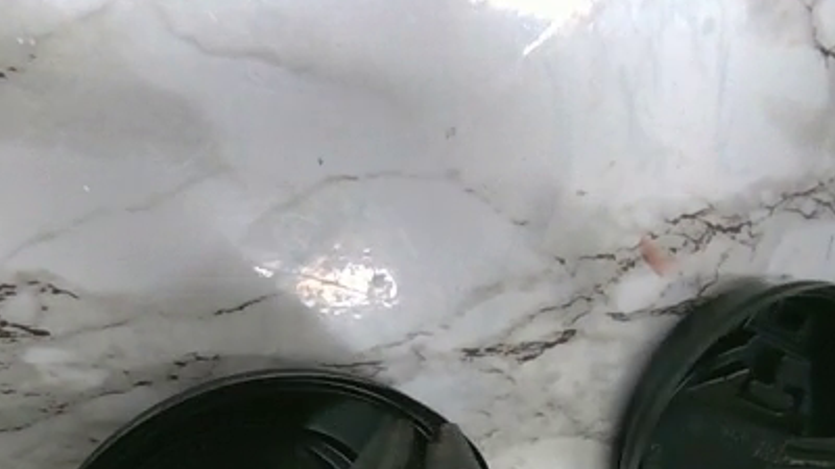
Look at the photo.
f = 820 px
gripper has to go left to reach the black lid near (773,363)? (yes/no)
No

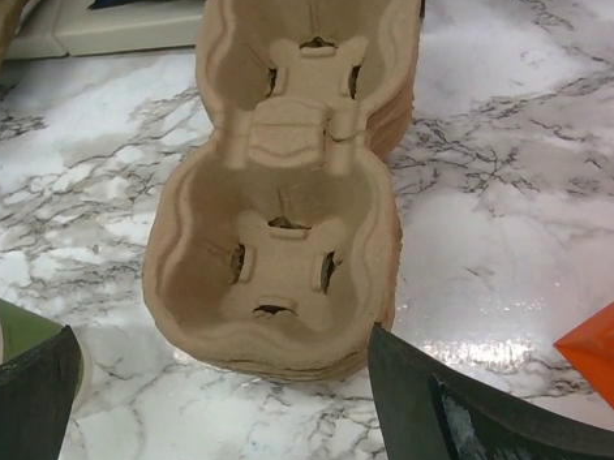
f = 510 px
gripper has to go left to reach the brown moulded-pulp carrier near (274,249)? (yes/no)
No

